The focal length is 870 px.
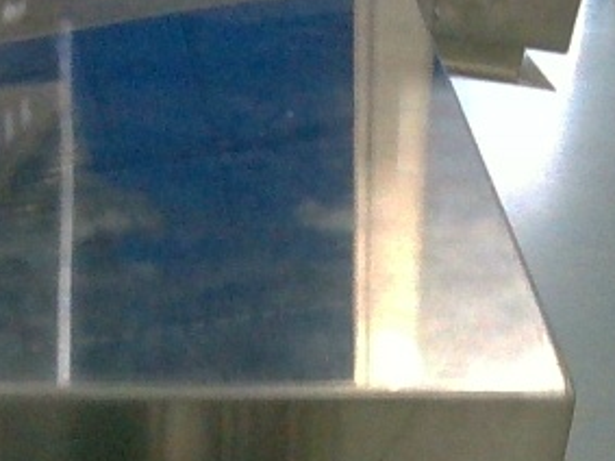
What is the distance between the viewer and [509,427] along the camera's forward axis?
0.20 m

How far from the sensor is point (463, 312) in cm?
22.9

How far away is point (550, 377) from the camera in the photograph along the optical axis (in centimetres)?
20.2

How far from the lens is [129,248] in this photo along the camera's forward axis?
0.895 feet

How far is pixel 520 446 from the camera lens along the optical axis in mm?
204

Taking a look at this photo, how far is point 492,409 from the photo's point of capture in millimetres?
200

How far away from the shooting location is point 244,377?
20.6 centimetres
